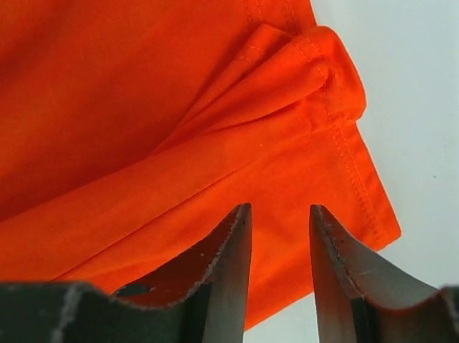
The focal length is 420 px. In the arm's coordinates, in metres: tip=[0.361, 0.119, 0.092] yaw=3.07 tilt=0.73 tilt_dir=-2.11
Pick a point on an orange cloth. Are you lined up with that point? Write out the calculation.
Orange cloth: at (101, 71)
Spot straight below the gripper: (238, 169)
Gap right in the image ≈ -0.055 m
Gap up in the image ≈ 0.045 m
Image right, in the arm's axes = (cos(yaw), sin(yaw)) = (cos(3.07), sin(3.07)) = (-0.997, 0.072)
Image up, in the arm's axes = (-sin(yaw), cos(yaw)) = (-0.072, -0.997)
Move = gap right × image right + gap up × image up = -0.055 × (-0.997, 0.072) + 0.045 × (-0.072, -0.997) = (0.052, -0.049) m
Target = tip + move = (0.361, 0.119) + (0.052, -0.049) = (0.413, 0.070) m
Distance to move = √(0.052² + (-0.049)²) = 0.071 m
Lined up (within 0.02 m)? 0.071 ≥ 0.02, so no
